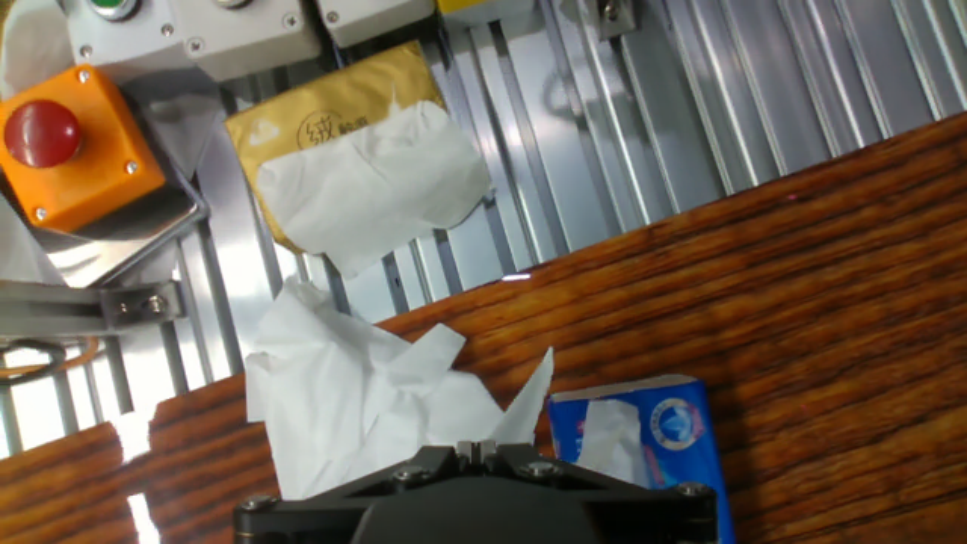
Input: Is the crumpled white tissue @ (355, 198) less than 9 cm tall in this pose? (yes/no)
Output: yes
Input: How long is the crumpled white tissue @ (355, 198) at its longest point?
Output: Along its longest axis, the crumpled white tissue @ (355, 198) measures 12.9 cm.
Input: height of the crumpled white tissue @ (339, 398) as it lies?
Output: In this pose, the height of the crumpled white tissue @ (339, 398) is 3.5 cm.
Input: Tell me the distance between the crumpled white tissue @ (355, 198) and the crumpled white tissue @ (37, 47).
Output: The distance separating the crumpled white tissue @ (355, 198) and the crumpled white tissue @ (37, 47) is roughly 21.3 cm.
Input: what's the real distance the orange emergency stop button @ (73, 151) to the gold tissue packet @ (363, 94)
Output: The orange emergency stop button @ (73, 151) and the gold tissue packet @ (363, 94) sit about 16.7 cm from each other.
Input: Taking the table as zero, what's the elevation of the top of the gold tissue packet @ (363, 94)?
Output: The top of the gold tissue packet @ (363, 94) is 6.3 cm above the table.
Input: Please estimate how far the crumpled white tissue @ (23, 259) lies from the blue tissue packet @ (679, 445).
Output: The blue tissue packet @ (679, 445) lies at a distance from the crumpled white tissue @ (23, 259) of about 44.6 cm.
